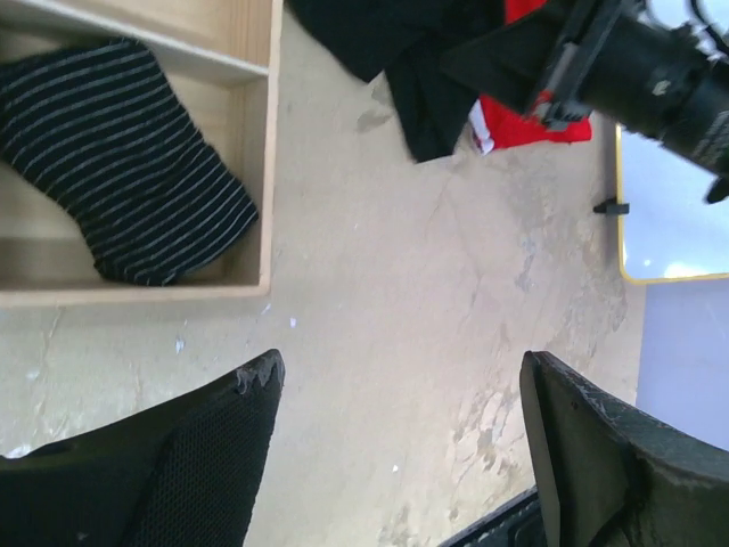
Is the dark striped cloth more than 4 cm in width?

yes

Please tell me the depth of the dark striped cloth as seen from the camera.

around 20 cm

